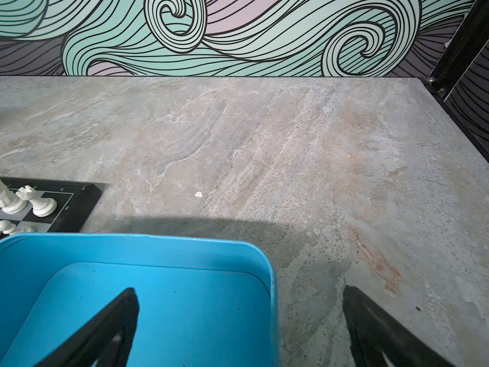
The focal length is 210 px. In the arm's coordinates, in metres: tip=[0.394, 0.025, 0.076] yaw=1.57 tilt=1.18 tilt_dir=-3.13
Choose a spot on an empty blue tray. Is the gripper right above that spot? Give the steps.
Empty blue tray: at (128, 244)
Where the gripper would land: (239, 324)
Offset right in the image ≈ -0.074 m
Offset up in the image ≈ 0.037 m
Image right, in the arm's axes = (cos(yaw), sin(yaw)) = (cos(1.57), sin(1.57)) = (0.001, 1.000)
Image up, in the arm's axes = (-sin(yaw), cos(yaw)) = (-1.000, 0.001)
Move = offset right × image right + offset up × image up = -0.074 × (0.001, 1.000) + 0.037 × (-1.000, 0.001) = (-0.037, -0.074) m
Goal = tip + move = (0.394, 0.025) + (-0.037, -0.074) = (0.357, -0.049) m
Length of the move = √((-0.037)² + (-0.074)²) = 0.083 m
Lined up (within 0.02 m)? 0.083 ≥ 0.02, so no
